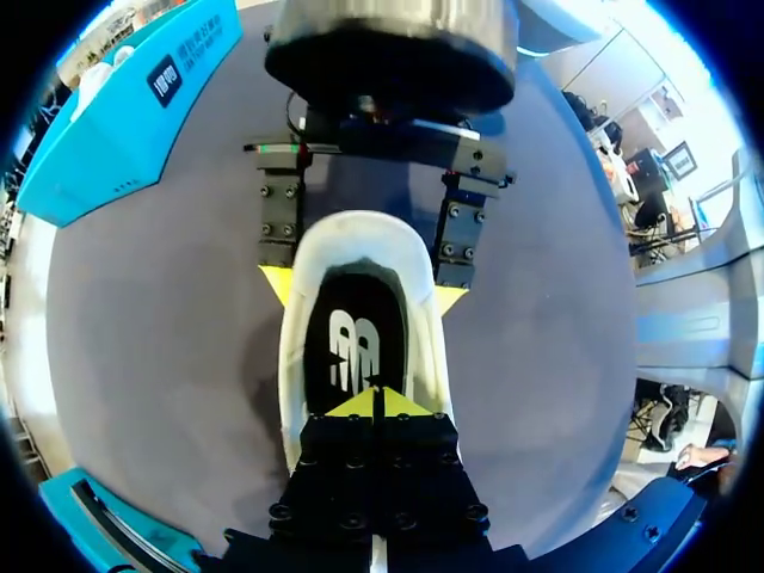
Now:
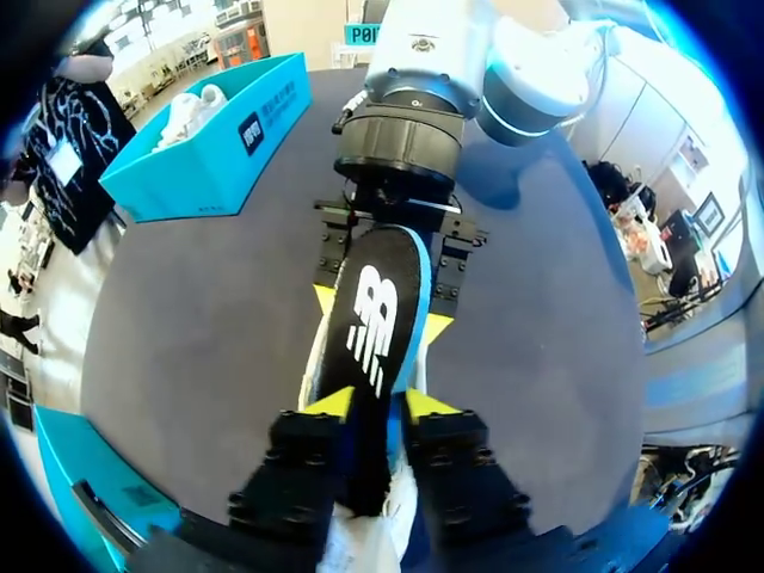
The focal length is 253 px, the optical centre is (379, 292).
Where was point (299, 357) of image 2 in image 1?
[264, 352]
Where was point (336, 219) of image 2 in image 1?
[278, 161]
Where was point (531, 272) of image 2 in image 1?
[526, 209]
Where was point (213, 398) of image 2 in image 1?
[183, 419]
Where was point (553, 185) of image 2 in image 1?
[535, 111]
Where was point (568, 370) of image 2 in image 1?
[570, 319]
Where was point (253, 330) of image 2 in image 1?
[202, 328]
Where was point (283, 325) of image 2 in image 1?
[235, 314]
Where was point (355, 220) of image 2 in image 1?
[308, 158]
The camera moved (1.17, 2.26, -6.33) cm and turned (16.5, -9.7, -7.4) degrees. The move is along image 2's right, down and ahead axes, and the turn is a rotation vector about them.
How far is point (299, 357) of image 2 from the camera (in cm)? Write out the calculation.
Same point in image 1: (264, 352)
Lens distortion: too large to triangulate
Depth ≈ 23.3 cm
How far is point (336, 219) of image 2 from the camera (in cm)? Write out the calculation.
Same point in image 1: (278, 161)
Lens distortion: too large to triangulate
Depth ≈ 18.8 cm
